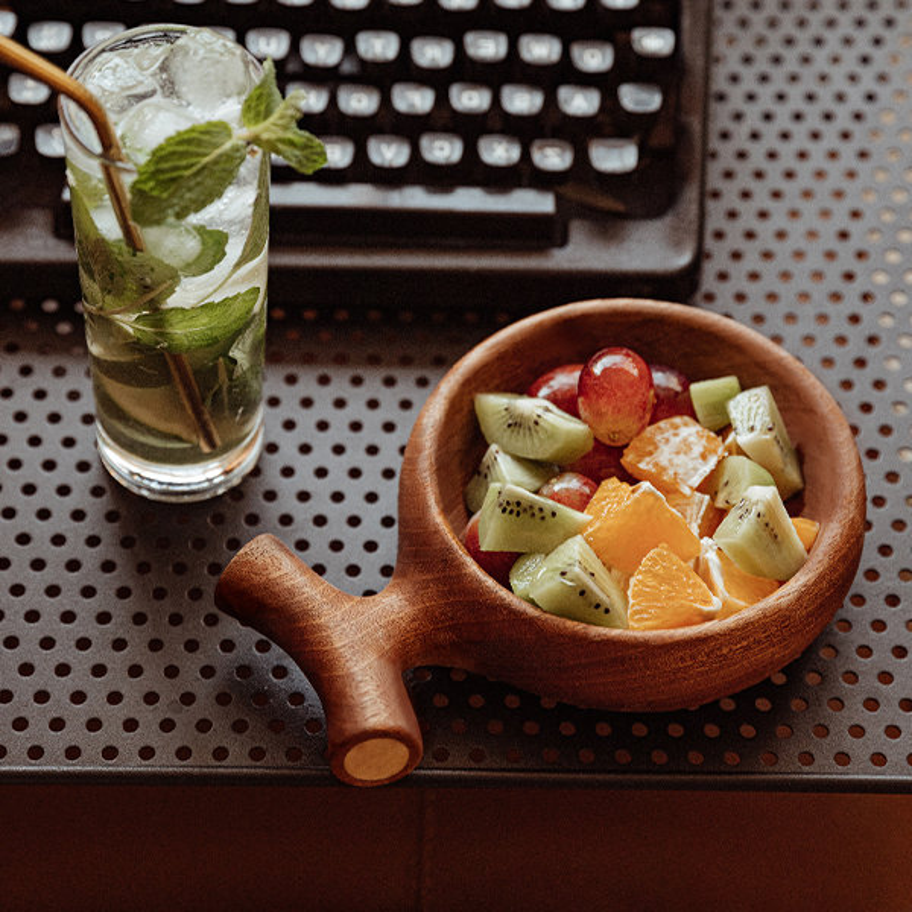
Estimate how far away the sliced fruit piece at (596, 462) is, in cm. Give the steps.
Endpoints: (572, 464), (629, 481)
Real size ≈ 1.7 cm
Apparent size = √((629 - 572)² + (481 - 464)²) = 59 px
Focal length ≈ 2340 px
Distance from the camera = focal length · real size / apparent size = 2340 · 1.7 / 59 = 67.4 cm
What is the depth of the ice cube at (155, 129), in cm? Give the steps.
Endpoints: (127, 157), (187, 109)
Real size ≈ 2.0 cm
Apparent size = √((187 - 127)² + (157 - 109)²) = 77 px
Distance from the camera = focal length · real size / apparent size = 2340 · 2.0 / 77 = 60.8 cm
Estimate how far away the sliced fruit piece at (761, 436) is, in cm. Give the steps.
Endpoints: (743, 390), (787, 499)
Real size ≈ 3.3 cm
Apparent size = √((787 - 743)² + (499 - 390)²) = 118 px
Distance from the camera = focal length · real size / apparent size = 2340 · 3.3 / 118 = 65.4 cm
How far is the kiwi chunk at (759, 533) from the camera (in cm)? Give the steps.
Endpoints: (734, 504), (797, 572)
Real size ≈ 2.5 cm
Apparent size = √((797 - 734)² + (572 - 504)²) = 93 px
Distance from the camera = focal length · real size / apparent size = 2340 · 2.5 / 93 = 62.9 cm
